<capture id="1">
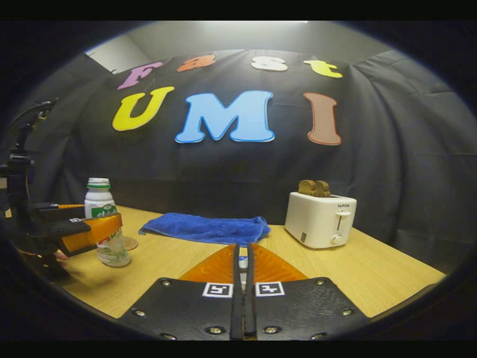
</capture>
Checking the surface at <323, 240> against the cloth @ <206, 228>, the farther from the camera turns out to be the cloth @ <206, 228>.
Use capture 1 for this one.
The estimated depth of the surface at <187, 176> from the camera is 0.617 metres.
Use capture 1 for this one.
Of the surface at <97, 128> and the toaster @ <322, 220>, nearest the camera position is the toaster @ <322, 220>.
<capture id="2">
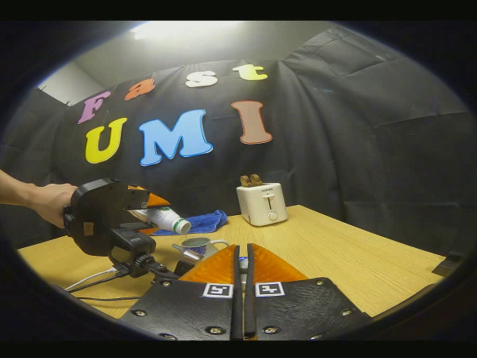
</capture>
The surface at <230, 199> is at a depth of 0.755 metres.
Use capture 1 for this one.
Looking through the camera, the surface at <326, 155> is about 0.568 metres away.
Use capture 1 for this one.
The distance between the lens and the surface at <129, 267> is 0.210 metres.
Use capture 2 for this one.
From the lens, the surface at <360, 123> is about 0.495 metres away.
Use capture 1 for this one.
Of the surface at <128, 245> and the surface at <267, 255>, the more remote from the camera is the surface at <128, 245>.
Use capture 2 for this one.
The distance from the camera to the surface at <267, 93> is 0.777 metres.
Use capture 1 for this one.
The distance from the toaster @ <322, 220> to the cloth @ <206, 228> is 0.290 metres.
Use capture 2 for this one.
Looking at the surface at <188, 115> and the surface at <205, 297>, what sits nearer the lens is the surface at <205, 297>.
